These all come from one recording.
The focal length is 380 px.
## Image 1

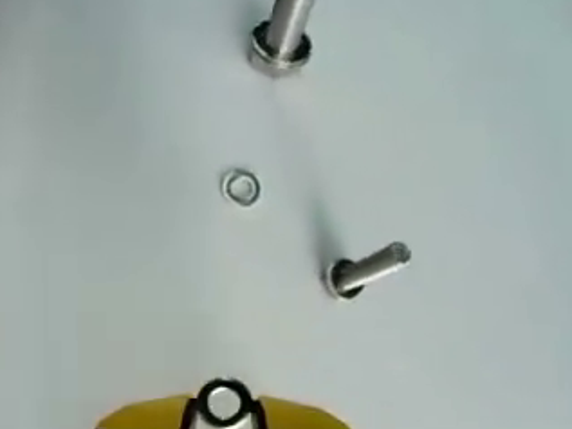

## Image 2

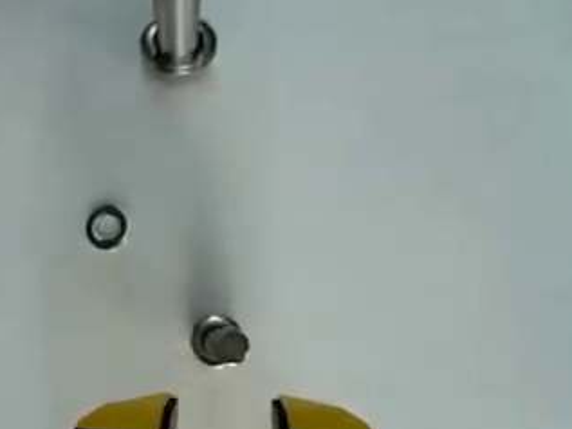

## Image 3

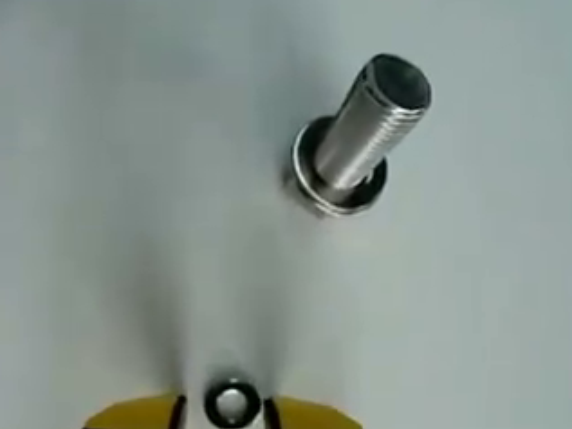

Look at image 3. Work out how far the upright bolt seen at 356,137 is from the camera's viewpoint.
10.1cm.
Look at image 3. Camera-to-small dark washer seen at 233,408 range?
11.7cm.
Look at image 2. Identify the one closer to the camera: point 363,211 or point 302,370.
Point 302,370.
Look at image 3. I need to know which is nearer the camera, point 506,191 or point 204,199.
Point 204,199.
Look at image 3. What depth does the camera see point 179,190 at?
13.6cm.
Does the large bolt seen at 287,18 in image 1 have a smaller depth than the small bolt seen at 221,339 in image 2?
No.
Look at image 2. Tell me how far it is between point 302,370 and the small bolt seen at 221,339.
3.9cm.
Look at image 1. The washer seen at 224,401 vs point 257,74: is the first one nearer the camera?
Yes.
